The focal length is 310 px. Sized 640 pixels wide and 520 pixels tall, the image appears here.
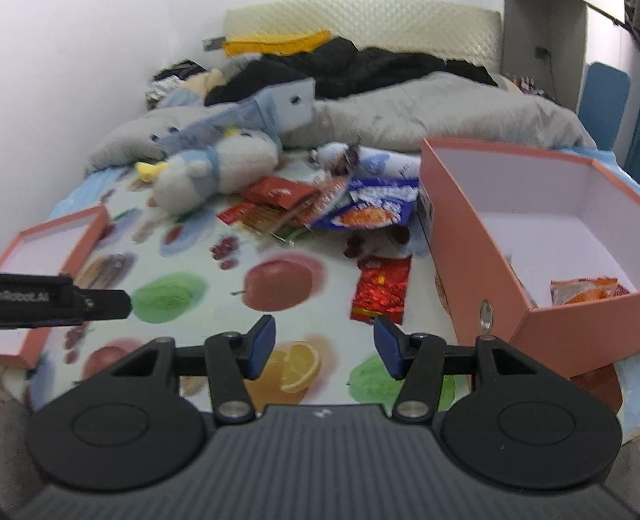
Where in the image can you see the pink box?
[476,257]

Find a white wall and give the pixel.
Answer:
[74, 77]

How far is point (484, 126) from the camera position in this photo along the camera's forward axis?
54.9 cm

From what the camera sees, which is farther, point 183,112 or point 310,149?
point 183,112

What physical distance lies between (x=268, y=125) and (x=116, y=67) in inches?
56.42

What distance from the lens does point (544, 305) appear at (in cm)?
28.3

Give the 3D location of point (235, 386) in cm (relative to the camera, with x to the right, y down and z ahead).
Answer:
(-2.0, 3.0, 6.6)

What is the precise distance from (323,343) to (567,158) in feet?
1.524

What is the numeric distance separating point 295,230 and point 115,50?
65.76 inches

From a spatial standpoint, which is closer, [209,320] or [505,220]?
[209,320]

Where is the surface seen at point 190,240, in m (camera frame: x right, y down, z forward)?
(-0.190, -0.028, 0.420)

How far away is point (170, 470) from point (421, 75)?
98.5 cm

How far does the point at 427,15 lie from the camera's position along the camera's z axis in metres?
1.326

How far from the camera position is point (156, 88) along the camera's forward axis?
4.750 ft

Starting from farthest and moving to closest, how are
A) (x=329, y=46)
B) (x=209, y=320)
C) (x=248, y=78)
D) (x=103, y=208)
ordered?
(x=329, y=46) > (x=248, y=78) > (x=103, y=208) > (x=209, y=320)

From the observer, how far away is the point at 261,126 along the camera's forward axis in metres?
0.505

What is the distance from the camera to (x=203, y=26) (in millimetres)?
1523

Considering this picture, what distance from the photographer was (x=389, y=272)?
0.332 m

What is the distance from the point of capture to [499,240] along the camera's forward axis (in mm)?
374
